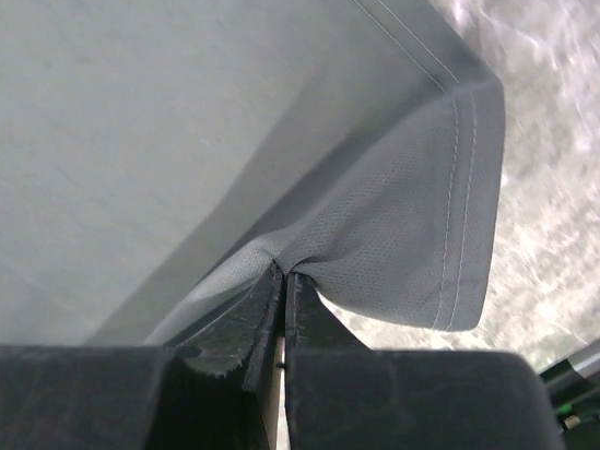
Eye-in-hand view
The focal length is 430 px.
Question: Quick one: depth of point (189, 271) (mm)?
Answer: 244 millimetres

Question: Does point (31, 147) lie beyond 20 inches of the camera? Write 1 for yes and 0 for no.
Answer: 0

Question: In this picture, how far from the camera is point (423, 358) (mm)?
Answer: 34 millimetres

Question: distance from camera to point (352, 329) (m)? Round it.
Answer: 0.25 metres

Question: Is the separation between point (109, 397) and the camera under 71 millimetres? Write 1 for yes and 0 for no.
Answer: 1

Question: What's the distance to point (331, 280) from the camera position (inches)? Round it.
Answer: 6 inches

